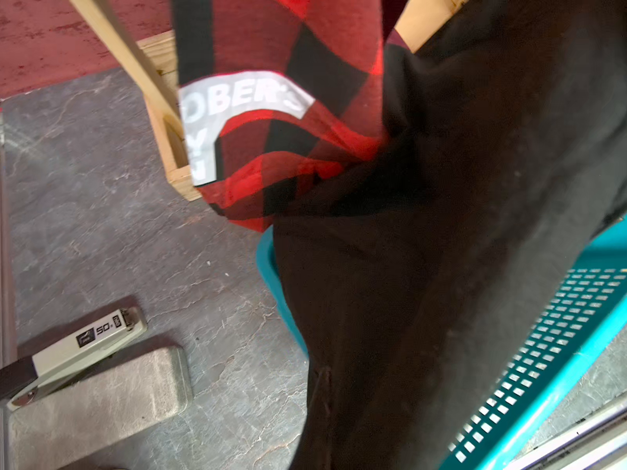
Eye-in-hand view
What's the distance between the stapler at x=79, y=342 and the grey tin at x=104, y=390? 2.2 inches
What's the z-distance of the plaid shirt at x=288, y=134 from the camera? 7.8 inches
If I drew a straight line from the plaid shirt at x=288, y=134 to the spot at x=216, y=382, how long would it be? 11.0 inches
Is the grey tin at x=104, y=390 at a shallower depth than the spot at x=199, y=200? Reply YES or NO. YES
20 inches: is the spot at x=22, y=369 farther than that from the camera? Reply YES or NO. NO
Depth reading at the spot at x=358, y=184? 8.8 inches
